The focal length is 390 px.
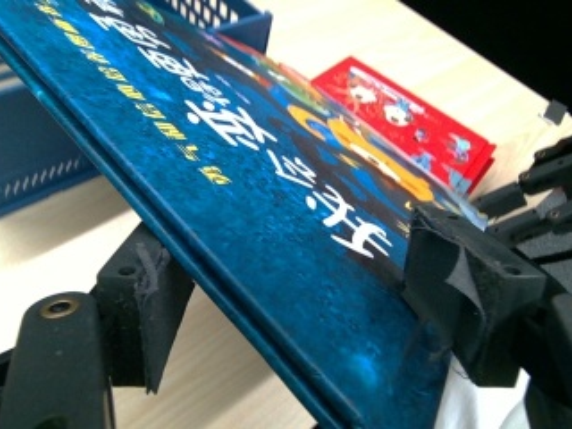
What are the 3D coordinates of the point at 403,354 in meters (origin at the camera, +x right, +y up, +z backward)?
(0.026, -0.031, -0.088)

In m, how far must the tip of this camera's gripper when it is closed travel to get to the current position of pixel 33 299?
0.221

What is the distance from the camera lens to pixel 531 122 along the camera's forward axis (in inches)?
18.57

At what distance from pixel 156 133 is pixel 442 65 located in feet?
1.629

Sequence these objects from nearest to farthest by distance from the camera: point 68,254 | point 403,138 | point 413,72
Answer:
point 68,254, point 403,138, point 413,72

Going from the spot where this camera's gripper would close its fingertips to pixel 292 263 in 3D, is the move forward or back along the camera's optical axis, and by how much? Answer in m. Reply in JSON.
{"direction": "back", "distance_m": 0.023}

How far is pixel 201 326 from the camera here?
25.9 centimetres

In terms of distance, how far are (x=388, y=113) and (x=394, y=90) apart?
40 mm

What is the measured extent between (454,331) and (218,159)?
0.251 feet

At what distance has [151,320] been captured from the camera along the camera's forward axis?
0.075 m

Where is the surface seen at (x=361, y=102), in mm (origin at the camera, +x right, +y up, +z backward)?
(72, 107, -373)

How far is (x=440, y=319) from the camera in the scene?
0.090 meters

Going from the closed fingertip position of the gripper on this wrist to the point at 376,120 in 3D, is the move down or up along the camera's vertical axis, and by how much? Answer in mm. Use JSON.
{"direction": "up", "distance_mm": 94}

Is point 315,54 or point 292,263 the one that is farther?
point 315,54

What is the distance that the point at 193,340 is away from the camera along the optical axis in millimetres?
253

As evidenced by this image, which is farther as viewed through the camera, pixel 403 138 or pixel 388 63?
pixel 388 63

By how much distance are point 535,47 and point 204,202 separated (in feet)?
4.187

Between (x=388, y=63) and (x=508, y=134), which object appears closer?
(x=508, y=134)

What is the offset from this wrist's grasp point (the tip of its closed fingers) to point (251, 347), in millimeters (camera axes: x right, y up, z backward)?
(-27, -81, -144)

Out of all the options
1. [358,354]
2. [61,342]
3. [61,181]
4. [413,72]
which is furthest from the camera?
[413,72]

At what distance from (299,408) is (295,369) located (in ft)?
0.634

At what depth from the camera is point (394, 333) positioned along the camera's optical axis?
9.2cm

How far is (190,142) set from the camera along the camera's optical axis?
0.378 ft

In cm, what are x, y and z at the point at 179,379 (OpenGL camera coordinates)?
(-6.6, -10.3, -23.8)

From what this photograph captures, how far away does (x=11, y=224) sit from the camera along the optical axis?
0.890ft

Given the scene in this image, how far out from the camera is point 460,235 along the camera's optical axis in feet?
0.282

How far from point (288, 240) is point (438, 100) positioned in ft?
1.400
